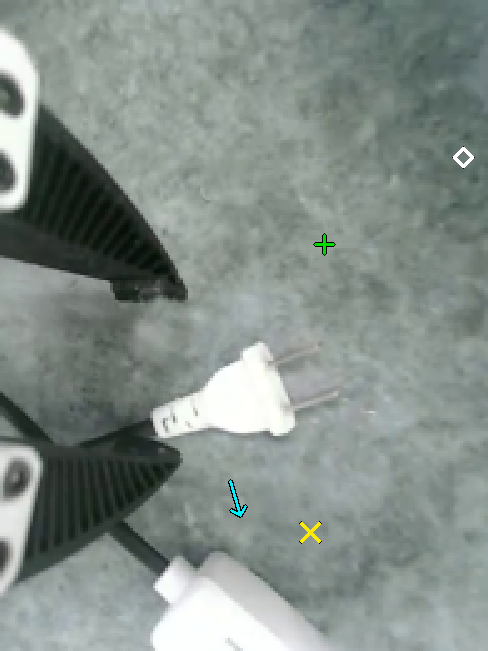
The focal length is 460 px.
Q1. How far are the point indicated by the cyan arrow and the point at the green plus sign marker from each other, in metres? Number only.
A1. 0.081

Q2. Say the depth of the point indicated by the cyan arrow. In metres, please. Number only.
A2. 0.135

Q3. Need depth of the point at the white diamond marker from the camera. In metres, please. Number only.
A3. 0.112

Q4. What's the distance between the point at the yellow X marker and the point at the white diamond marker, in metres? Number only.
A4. 0.107

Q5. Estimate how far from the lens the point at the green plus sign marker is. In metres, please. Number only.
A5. 0.121

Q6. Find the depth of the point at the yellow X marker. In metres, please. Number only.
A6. 0.131

